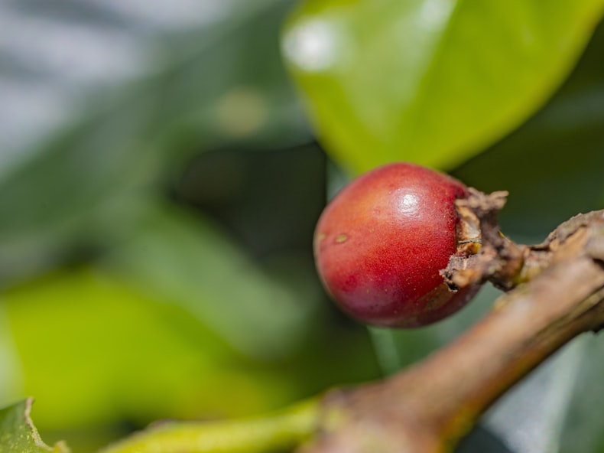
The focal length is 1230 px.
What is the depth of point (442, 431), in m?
0.084
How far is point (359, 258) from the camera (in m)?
0.105
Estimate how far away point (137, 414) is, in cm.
15.5
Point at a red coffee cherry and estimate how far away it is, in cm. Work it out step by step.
Location: (391, 246)
Edges: (384, 325), (401, 163)
Size in pixels = √((401 − 384)² + (325 − 163)²) = 163 px
Physical size ≈ 1.4 cm
Distance = focal length × physical size / size in pixels = 1230 × 1.4 / 163 = 10.6 cm
